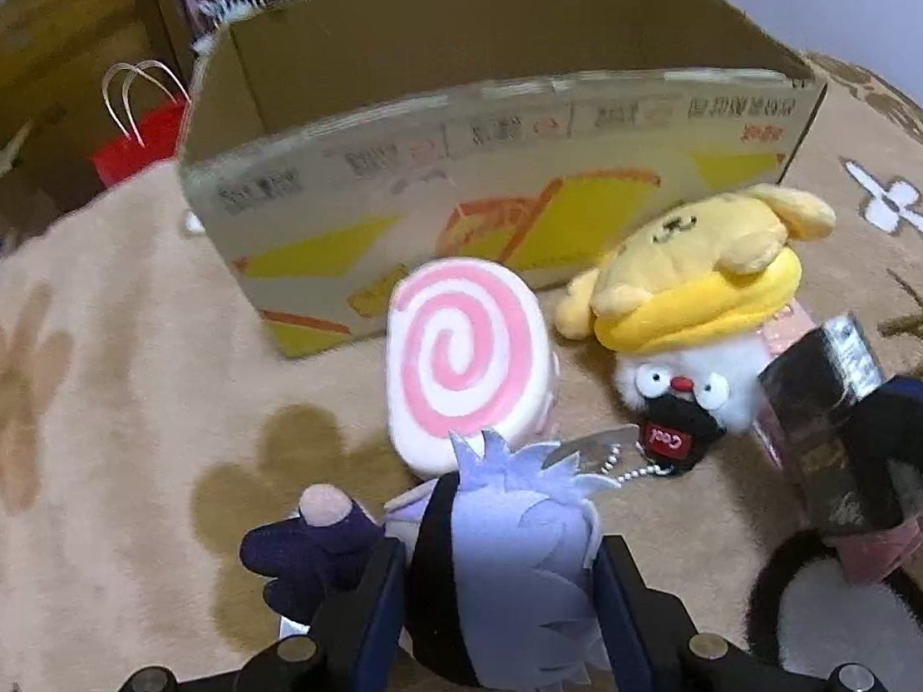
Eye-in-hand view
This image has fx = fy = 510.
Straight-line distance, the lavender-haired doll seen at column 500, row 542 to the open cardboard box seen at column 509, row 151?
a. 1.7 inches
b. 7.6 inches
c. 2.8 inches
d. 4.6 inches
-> d
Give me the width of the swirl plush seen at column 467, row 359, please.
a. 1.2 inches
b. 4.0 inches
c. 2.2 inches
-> c
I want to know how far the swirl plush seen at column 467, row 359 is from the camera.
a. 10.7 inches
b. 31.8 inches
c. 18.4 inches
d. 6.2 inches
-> d
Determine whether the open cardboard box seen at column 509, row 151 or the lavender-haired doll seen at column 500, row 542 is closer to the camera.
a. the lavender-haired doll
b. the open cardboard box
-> a
